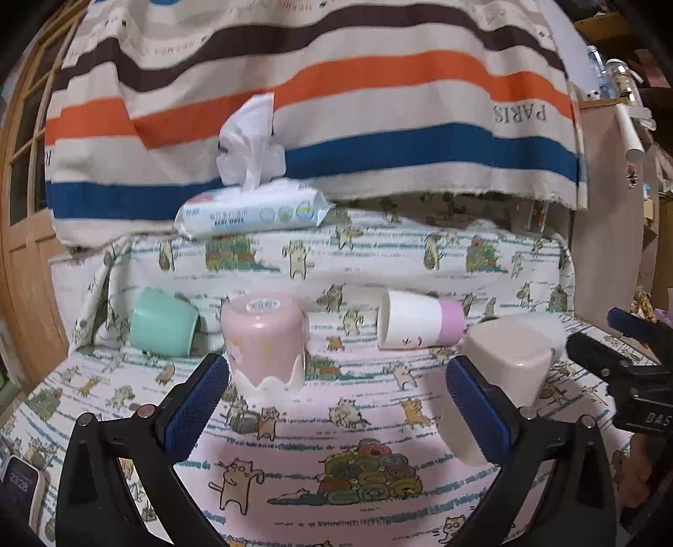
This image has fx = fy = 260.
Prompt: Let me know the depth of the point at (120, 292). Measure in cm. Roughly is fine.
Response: Somewhere near 30 cm.

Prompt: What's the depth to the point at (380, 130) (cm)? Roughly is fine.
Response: Around 36 cm.

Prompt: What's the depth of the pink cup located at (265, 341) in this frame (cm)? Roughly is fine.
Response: The depth is 22 cm.

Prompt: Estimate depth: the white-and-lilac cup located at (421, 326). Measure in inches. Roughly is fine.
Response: About 12 in.

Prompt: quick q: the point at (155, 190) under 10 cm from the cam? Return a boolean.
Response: false

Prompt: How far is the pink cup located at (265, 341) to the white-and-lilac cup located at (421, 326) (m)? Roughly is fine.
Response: Approximately 0.19 m.

